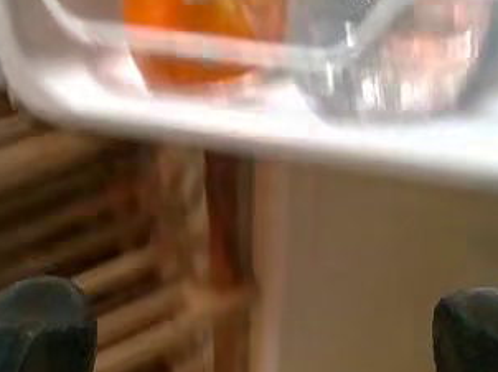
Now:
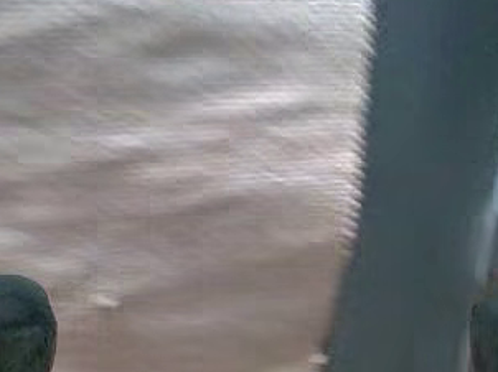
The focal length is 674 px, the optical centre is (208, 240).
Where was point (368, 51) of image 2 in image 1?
out of view
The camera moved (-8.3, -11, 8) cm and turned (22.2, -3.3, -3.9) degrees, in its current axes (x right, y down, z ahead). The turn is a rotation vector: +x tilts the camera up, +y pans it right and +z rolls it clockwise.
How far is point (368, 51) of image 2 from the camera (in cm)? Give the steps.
Match in image 1: out of view, so can't triangulate
Depth ≈ 20.9 cm
